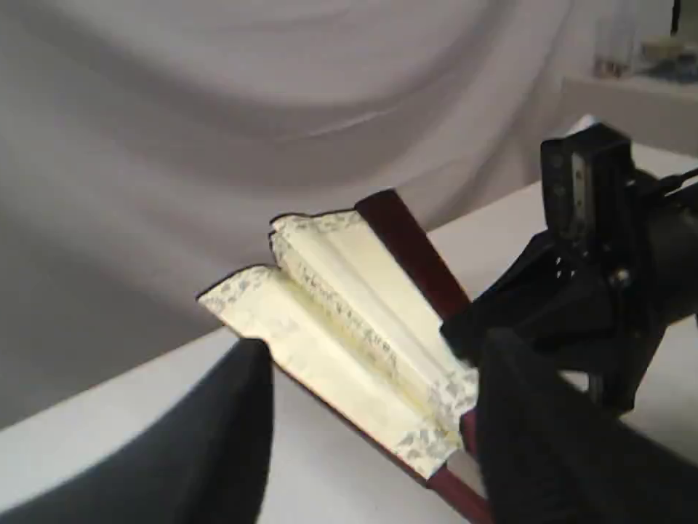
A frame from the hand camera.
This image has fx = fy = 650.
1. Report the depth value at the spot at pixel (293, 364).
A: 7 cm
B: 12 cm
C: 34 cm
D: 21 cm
C
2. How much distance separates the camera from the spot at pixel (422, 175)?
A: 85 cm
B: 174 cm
B
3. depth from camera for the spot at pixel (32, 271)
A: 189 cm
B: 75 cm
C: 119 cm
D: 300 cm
C
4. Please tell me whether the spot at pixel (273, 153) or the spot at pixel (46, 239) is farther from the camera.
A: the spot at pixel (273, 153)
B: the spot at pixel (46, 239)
A
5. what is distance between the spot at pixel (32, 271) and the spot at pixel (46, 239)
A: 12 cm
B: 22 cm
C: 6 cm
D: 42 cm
C
